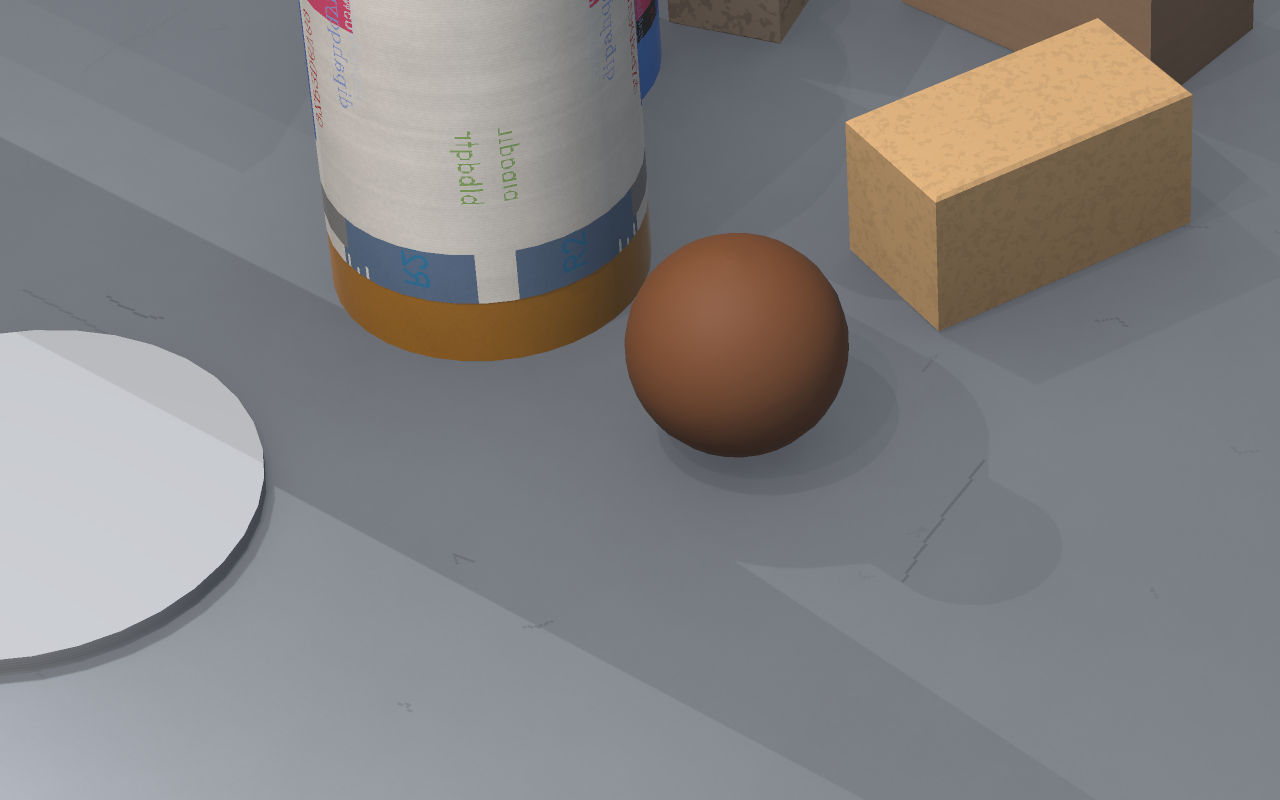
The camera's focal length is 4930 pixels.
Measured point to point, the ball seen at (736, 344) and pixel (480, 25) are 7.9 cm apart.
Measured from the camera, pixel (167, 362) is 100.0 cm away.
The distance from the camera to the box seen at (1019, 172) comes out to 98.6 cm.
